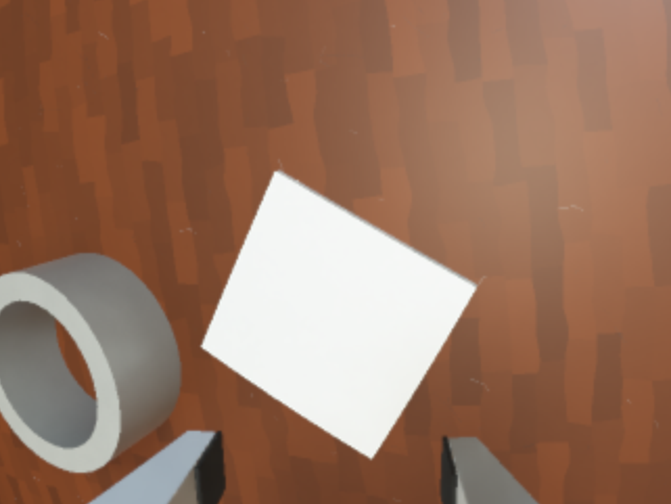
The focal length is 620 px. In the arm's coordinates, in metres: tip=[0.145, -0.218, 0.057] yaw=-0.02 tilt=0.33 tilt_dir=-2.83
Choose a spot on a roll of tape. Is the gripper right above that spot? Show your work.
Roll of tape: at (111, 348)
Where the gripper would land: (438, 315)
Error right in the picture ≈ -0.133 m
Error up in the picture ≈ -0.021 m
Picture right, in the arm's axes = (cos(yaw), sin(yaw)) = (cos(-0.02), sin(-0.02)) = (1.000, -0.020)
Picture up, in the arm's axes = (-sin(yaw), cos(yaw)) = (0.020, 1.000)
Move = error right · picture right + error up · picture up = -0.133 · (1.000, -0.020) + (-0.021) · (0.020, 1.000) = (-0.133, -0.018) m
Goal = tip + move = (0.145, -0.218) + (-0.133, -0.018) = (0.012, -0.236) m
Length of the move = √((-0.133)² + (-0.018)²) = 0.134 m
Lined up (within 0.02 m)? 0.134 ≥ 0.02, so no
